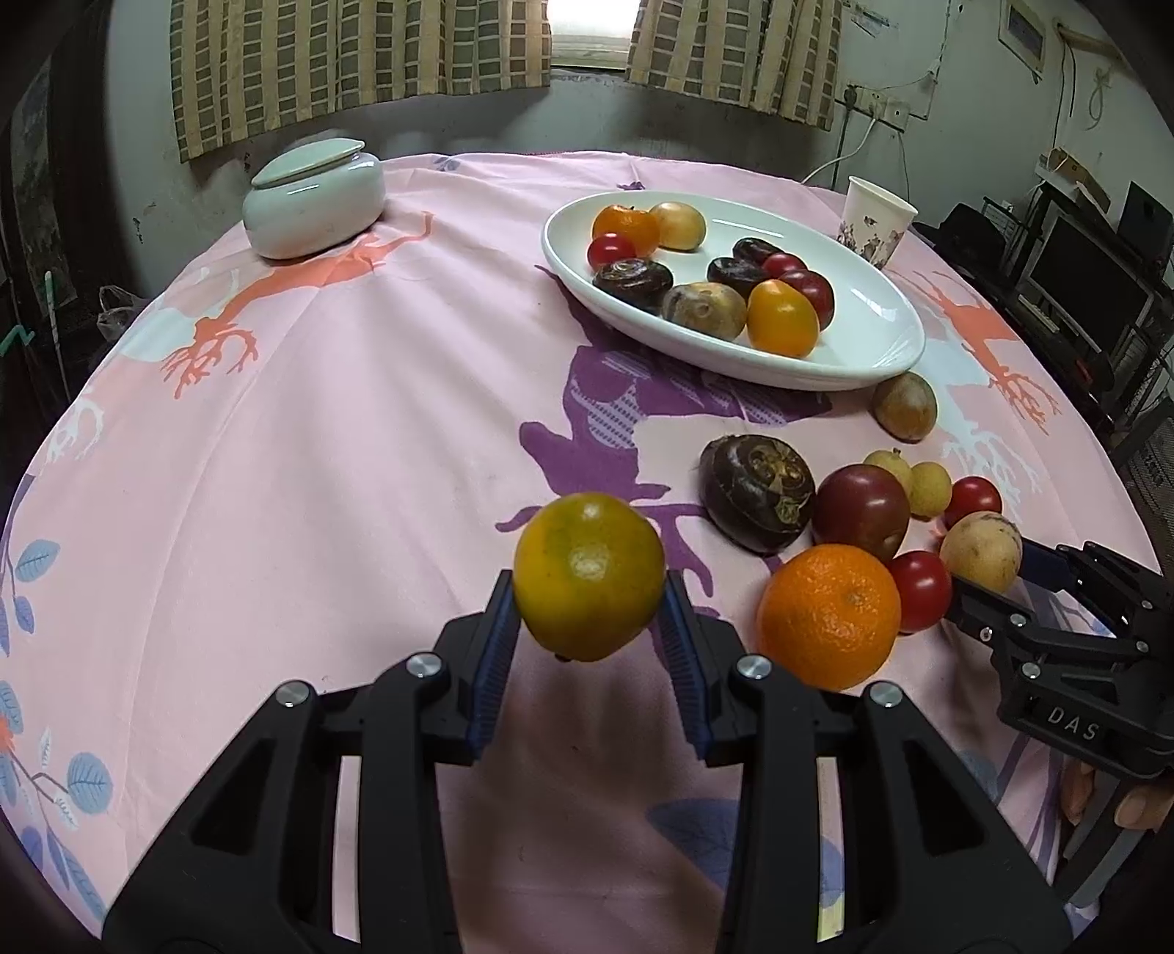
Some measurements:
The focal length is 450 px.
Question: How wide is the green-tinged citrus where the fingers would close on it?
Answer: 3.6 centimeters

Question: Can you estimate how far the green-tinged citrus at pixel (590, 575) is from the pink tabletop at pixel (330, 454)?
Answer: 13.1 centimeters

Question: Is it the pink tabletop or the green-tinged citrus that's farther from the camera?
Answer: The pink tabletop

